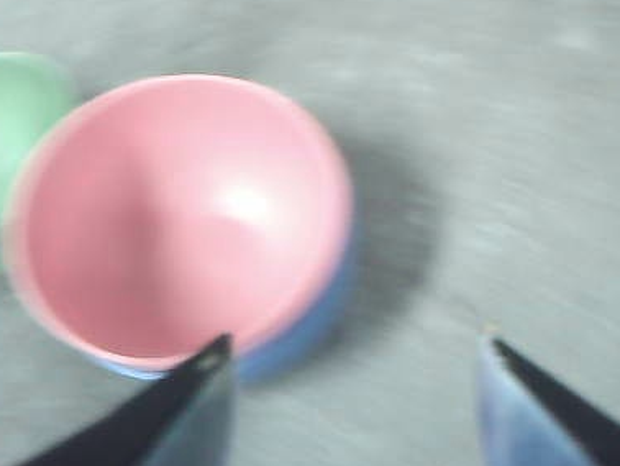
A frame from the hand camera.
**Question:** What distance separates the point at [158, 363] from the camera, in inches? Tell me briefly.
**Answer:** 12.2in.

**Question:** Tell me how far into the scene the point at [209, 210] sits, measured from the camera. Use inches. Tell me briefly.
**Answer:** Its depth is about 16.9in.

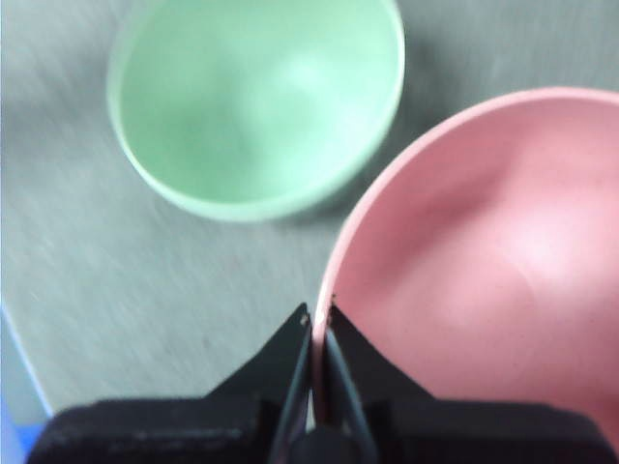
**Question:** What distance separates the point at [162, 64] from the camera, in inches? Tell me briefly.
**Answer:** 9.5in.

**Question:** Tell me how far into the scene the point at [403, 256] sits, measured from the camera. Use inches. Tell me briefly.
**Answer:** Its depth is about 6.4in.

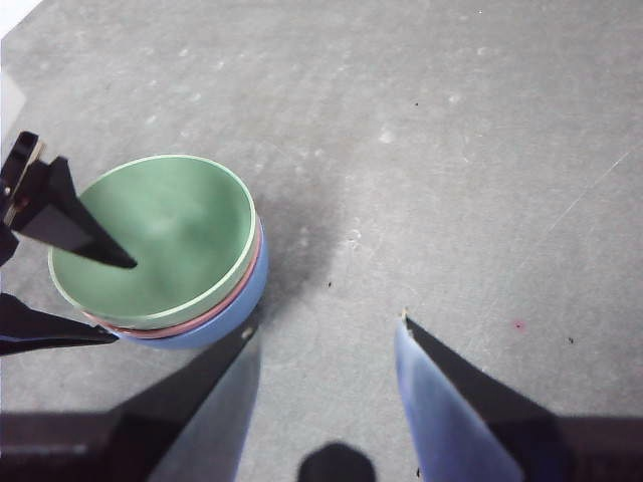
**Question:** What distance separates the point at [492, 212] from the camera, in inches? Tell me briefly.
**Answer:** 16.1in.

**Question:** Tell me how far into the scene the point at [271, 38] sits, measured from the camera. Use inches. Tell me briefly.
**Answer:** Its depth is about 25.2in.

